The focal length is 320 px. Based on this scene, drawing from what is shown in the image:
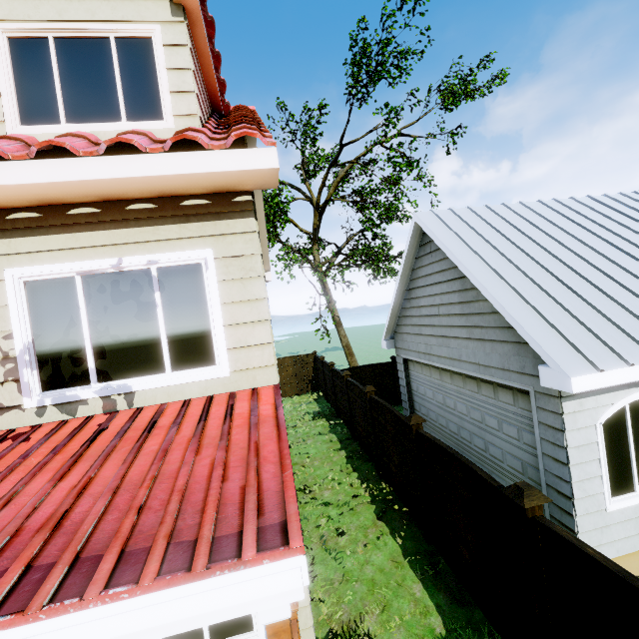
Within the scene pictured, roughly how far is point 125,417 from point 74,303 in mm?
1312

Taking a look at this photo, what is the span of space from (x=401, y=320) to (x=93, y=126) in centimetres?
831

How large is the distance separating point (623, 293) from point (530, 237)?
1.91 m

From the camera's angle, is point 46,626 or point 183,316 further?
point 183,316

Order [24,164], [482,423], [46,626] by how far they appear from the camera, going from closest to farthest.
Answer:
[46,626], [24,164], [482,423]

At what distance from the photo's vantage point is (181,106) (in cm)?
343

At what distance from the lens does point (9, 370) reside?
3172 mm

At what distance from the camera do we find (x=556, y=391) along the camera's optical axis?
15.2ft

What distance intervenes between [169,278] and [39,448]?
1.89 meters

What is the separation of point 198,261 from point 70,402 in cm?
194

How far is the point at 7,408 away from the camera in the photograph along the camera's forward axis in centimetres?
318

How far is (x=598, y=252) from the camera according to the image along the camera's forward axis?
6207mm

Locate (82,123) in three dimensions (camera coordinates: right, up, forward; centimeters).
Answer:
(-247, 204, 333)

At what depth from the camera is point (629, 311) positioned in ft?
16.3

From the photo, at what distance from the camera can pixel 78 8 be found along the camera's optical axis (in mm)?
3281

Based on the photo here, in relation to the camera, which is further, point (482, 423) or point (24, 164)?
point (482, 423)

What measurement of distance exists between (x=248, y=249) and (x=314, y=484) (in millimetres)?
7390

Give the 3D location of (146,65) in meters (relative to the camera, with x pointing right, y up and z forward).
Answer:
(-1.86, 2.73, 3.43)

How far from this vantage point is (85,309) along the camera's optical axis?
3.31 metres

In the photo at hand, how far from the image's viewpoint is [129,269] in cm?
338

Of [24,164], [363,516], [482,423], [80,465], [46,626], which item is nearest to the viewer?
[46,626]

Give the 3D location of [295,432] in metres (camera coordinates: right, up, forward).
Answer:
(-0.99, -4.58, 12.91)

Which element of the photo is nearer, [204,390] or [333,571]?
[204,390]
